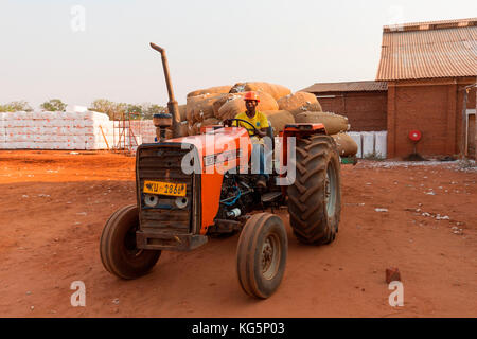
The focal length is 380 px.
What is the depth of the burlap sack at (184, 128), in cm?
935.2
